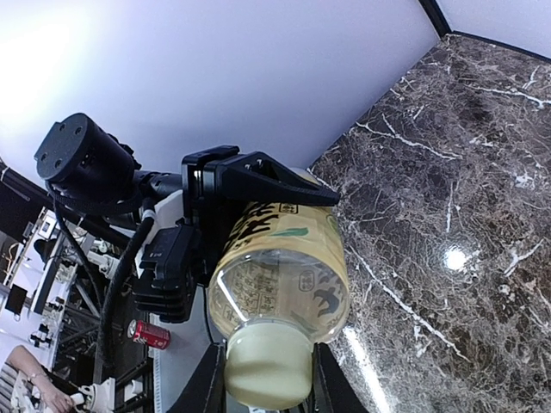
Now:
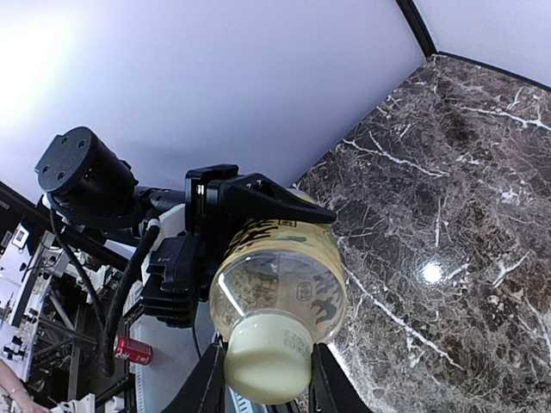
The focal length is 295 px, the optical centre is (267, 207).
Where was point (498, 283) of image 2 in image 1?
[509, 272]
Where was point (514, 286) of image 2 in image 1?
[526, 276]
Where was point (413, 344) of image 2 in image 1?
[420, 333]
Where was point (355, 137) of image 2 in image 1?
[369, 120]
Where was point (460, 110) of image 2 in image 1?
[474, 90]
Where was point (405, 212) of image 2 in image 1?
[417, 196]
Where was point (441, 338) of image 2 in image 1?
[449, 328]
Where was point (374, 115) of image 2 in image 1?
[387, 98]
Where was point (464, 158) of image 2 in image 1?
[478, 140]
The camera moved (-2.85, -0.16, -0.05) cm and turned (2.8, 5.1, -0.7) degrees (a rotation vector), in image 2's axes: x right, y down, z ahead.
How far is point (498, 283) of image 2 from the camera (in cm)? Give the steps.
Match in image 1: (509, 272)
Lens distortion: too large to triangulate
Depth ≈ 29.9 cm
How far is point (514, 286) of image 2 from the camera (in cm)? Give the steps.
Match in image 1: (526, 276)
Lens distortion: too large to triangulate
Depth ≈ 28.0 cm
